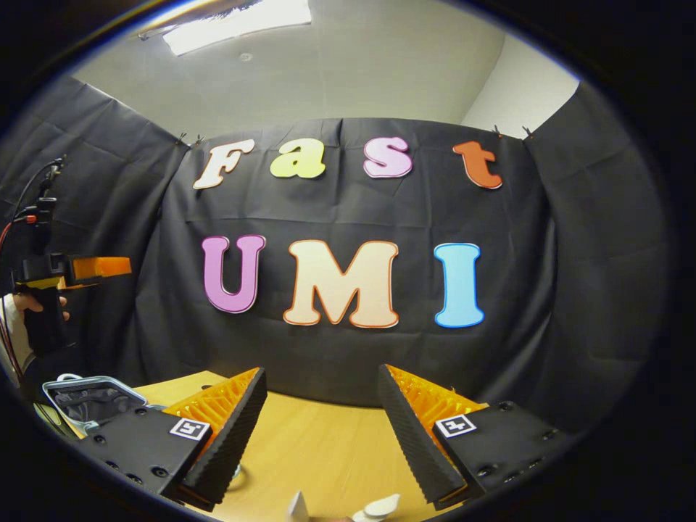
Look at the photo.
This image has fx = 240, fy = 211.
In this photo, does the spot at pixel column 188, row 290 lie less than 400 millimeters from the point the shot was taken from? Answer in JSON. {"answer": false}
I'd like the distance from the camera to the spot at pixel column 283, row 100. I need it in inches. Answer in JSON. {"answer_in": 73.4}
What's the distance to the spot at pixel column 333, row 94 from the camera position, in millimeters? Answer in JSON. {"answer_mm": 1806}
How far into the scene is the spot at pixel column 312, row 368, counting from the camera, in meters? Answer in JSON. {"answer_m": 0.698}
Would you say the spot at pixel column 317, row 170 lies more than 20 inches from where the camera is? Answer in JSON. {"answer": true}
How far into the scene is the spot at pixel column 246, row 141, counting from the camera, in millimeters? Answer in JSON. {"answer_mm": 967}
